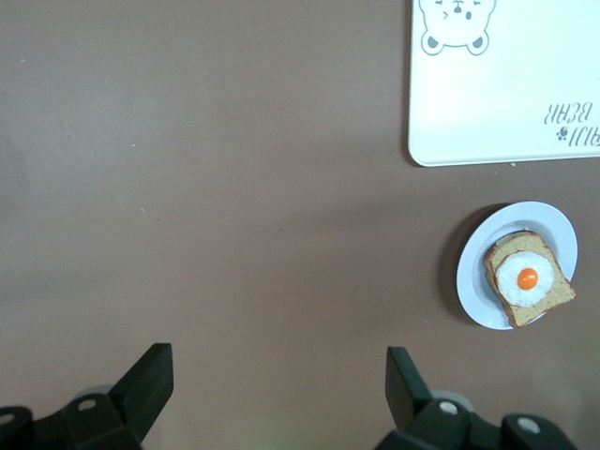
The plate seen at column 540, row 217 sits fifty-seven centimetres from the camera.
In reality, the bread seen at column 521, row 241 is eleven centimetres wide.
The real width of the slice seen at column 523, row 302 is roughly eleven centimetres.
